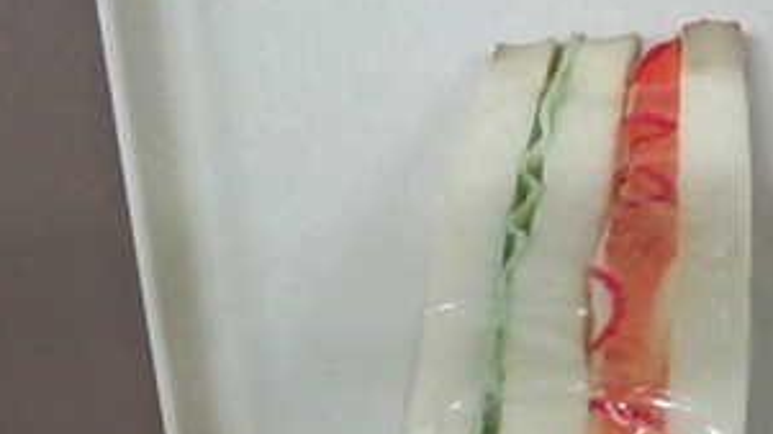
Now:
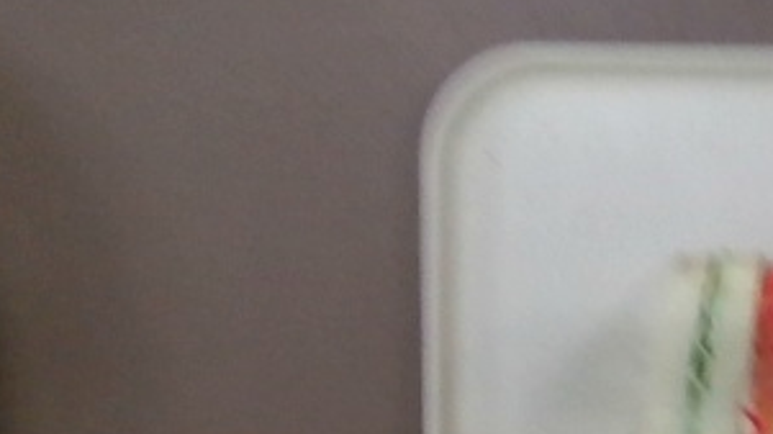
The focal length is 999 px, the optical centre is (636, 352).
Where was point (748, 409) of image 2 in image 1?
[604, 270]
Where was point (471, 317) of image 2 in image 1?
[201, 152]
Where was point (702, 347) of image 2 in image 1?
[527, 174]
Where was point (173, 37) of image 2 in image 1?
out of view
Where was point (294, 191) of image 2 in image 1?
out of view
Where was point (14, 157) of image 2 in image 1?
out of view
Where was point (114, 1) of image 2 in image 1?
out of view
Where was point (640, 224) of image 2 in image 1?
out of view
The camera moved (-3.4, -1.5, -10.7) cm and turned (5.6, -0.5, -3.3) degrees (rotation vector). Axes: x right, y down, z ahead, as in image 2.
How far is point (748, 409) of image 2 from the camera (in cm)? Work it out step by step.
In image 1: (604, 270)
Lens distortion: small
Corrected for the turn = (604, 270) rotated by (-5.6, 0.5, 3.3) degrees = (615, 366)
Shift in x = 615 − 748 = -133 px
Pixels from centre = 615 − 636 = -21 px
Depth = (focal length × move right − pixels from centre × move ahead) ÷ shift = (999 × (-3.4) − (-21) × (-10.7)) ÷ (-133) = (-3396.6 − 224.7) ÷ (-133) = -3621.3 ÷ (-133) = 27.2 cm
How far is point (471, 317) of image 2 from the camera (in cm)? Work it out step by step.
In image 1: (201, 152)
Lens distortion: small
Corrected for the turn = (201, 152) rotated by (-5.6, 0.5, 3.3) degrees = (227, 229)
Shift in x = 227 − 471 = -244 px
Pixels from centre = 227 − 636 = -409 px
Depth = (focal length × move right − pixels from centre × move ahead) ÷ shift = (999 × (-3.4) − (-409) × (-10.7)) ÷ (-244) = (-3396.6 − 4376.3) ÷ (-244) = -7772.9 ÷ (-244) = 31.9 cm
